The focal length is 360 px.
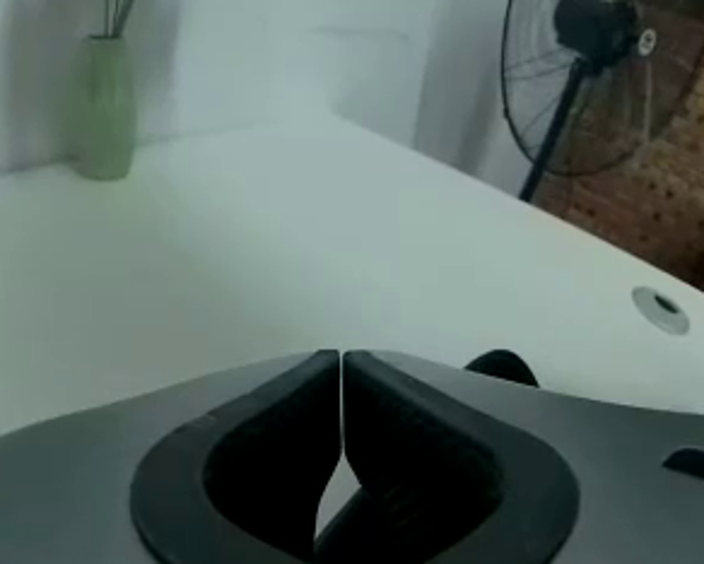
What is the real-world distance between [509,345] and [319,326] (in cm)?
12.9

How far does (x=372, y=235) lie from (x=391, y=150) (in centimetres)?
20.6

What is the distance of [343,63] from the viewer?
49.2 cm

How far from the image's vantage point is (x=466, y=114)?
3.196ft

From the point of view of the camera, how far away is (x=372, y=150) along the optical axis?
0.45m

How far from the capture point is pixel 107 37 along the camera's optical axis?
0.672ft

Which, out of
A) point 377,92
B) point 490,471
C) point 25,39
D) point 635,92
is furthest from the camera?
point 635,92

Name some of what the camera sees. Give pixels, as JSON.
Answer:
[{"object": "case", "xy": [500, 369]}]

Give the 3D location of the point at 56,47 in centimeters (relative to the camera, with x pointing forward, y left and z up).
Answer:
(21.3, 25.9, 18.5)

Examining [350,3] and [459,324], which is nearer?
[459,324]

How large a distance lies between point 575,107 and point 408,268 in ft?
2.98

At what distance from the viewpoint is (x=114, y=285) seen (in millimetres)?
208

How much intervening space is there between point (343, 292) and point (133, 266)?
0.468 ft

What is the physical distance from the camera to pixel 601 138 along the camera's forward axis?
85.5cm

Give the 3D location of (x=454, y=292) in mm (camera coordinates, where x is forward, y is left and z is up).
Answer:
(277, -77, -10)

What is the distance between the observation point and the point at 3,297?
174 millimetres

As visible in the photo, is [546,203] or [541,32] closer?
[541,32]

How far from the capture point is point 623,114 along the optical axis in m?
0.77
